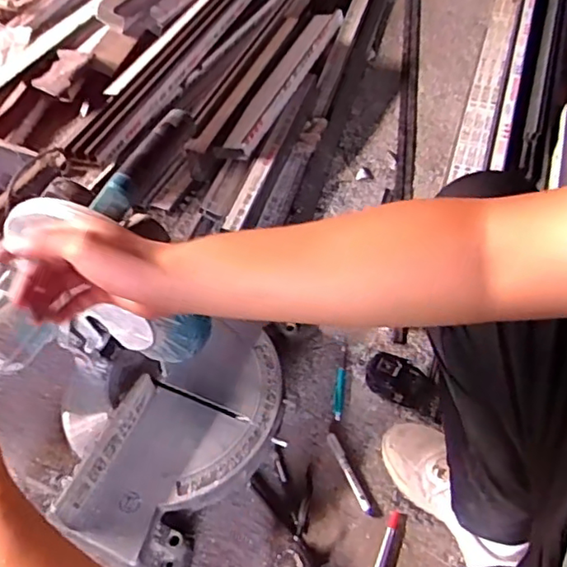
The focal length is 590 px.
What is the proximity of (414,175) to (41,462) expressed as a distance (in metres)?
0.92

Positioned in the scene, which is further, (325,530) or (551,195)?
(325,530)

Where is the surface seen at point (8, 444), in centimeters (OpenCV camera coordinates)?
(-43.0, 25.2, 92.0)

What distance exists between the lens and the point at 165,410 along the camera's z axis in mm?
875

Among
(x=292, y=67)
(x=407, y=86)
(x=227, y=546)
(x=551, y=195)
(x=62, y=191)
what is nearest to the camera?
(x=551, y=195)

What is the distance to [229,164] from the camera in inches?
48.88

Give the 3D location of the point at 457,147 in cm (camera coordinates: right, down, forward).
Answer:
(38.0, -29.5, 128.0)

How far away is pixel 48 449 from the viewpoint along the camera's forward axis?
3.007 ft

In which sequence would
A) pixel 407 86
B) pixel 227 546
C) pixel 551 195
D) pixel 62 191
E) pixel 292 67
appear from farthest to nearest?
pixel 407 86 > pixel 292 67 > pixel 227 546 > pixel 62 191 > pixel 551 195

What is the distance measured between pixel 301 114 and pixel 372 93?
0.27m

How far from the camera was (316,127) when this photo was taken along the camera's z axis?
4.422 feet

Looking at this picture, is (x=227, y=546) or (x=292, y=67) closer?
(x=227, y=546)

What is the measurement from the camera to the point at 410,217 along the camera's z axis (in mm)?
434

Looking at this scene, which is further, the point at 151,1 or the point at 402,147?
the point at 151,1

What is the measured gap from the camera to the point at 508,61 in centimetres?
147.2

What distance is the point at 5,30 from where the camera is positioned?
1.64 metres

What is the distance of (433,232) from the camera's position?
42.8 cm

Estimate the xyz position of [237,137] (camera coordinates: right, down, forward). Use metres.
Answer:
(-0.095, -0.305, 1.224)

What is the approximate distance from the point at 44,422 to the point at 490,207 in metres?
0.80

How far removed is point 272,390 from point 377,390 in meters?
0.19

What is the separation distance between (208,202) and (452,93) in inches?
27.86

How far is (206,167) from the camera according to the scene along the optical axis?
49.92 inches

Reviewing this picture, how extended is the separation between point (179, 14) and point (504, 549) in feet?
4.88
